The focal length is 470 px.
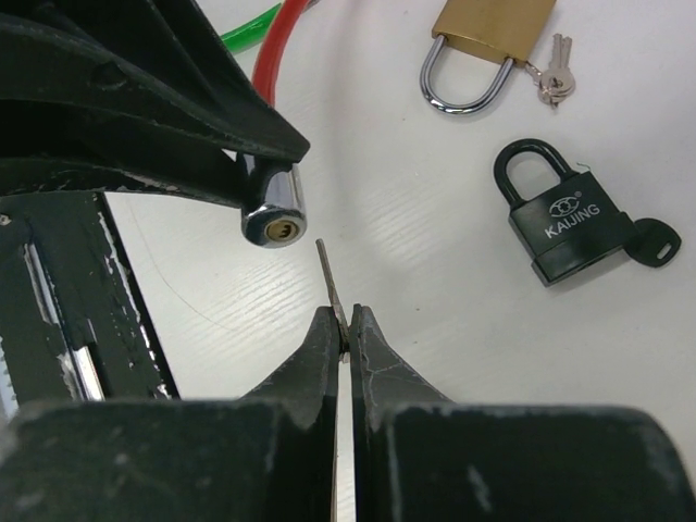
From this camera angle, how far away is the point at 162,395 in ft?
1.074

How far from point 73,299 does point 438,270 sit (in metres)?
0.274

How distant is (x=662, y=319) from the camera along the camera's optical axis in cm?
26.6

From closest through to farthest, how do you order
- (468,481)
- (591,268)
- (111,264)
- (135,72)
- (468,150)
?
(468,481)
(135,72)
(591,268)
(468,150)
(111,264)

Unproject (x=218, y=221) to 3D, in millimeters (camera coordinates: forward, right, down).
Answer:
(343, -94, -29)

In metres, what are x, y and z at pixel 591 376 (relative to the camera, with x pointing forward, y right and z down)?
(0.270, 0.141, 0.067)

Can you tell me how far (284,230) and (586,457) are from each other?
15.2 centimetres

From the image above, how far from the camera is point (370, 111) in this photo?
33.2cm

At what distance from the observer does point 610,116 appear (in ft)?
0.965

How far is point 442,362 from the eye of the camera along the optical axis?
0.290 m

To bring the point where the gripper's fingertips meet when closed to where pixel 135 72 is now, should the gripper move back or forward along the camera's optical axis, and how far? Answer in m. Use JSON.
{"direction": "back", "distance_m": 0.019}

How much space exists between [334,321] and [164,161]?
0.307 feet

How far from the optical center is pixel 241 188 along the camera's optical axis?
18.3 cm

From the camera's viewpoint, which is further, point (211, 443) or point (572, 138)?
point (572, 138)

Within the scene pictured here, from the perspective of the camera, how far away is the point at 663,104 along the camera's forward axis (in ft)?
0.945

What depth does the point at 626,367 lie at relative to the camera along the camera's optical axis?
10.48 inches

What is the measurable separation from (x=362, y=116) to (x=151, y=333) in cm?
21.6

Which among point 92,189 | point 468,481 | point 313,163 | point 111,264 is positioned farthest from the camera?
point 111,264

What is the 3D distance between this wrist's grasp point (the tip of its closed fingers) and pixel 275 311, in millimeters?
179

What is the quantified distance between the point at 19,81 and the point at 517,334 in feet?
0.865

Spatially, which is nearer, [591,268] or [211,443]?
[211,443]

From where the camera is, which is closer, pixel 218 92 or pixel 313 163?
pixel 218 92

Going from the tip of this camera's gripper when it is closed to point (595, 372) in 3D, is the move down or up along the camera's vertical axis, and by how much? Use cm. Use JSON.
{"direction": "down", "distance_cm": 4.7}

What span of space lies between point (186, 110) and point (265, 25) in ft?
0.813

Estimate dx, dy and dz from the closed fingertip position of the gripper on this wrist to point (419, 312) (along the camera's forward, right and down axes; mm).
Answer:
(149, 46, 16)

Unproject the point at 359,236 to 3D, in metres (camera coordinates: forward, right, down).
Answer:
(0.317, 0.008, -0.016)

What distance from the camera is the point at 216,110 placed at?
161 mm
